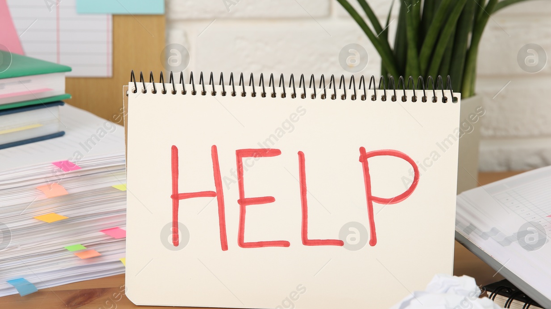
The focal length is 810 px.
The length of the black metal spiral binding near <300, 87> is about 7.6 inches.
The distance between the lens and the black metal spiral binding near <300, 87> is 19.4 inches.
